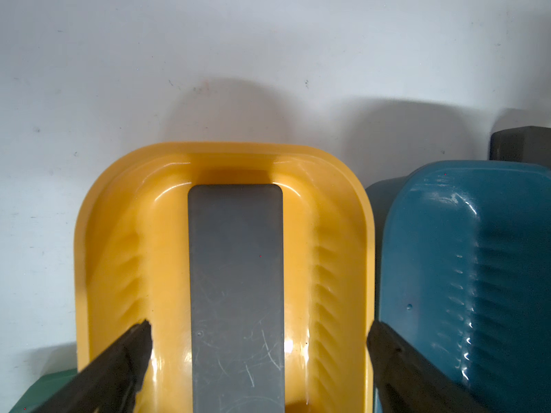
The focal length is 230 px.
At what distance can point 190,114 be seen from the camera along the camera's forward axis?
6.88 inches

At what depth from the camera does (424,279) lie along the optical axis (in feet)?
0.757

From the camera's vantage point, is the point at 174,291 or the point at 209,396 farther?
the point at 174,291

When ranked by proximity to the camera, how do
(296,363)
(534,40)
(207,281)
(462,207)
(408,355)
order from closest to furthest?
(408,355) → (207,281) → (296,363) → (462,207) → (534,40)

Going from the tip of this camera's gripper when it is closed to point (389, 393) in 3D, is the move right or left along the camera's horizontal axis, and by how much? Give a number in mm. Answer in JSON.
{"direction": "right", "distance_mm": 47}

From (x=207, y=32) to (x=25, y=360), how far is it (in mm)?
265

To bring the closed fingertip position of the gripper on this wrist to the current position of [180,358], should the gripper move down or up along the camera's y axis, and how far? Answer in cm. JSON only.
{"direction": "down", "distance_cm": 6.4}

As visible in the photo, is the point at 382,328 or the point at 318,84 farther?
the point at 318,84

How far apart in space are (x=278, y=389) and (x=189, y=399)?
3.66 inches

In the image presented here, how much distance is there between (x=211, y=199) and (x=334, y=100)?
5.58 inches

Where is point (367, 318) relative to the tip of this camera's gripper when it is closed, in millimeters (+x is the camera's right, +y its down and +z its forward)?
(57, 10, 38)

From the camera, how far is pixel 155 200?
167mm

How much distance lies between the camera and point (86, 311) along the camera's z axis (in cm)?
10.7

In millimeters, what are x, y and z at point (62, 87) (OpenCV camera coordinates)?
(-152, -80, 153)

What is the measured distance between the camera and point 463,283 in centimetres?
23.9

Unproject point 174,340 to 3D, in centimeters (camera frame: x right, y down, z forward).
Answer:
(-8.0, 9.8, 17.8)

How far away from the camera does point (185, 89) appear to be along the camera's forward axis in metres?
0.173

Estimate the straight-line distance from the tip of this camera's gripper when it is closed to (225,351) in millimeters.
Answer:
50

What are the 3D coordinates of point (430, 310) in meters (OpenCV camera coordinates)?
(0.148, 0.093, 0.235)

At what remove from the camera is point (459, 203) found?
22.6 cm

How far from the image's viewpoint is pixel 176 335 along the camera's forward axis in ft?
0.584

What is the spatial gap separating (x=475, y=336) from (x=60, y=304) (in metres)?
0.357

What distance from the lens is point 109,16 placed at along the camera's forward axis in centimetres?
15.8

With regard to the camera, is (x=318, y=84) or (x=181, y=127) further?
(x=318, y=84)

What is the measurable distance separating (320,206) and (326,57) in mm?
120

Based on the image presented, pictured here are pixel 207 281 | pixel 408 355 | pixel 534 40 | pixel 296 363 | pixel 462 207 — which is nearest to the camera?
pixel 408 355

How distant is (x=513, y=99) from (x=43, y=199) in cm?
42.7
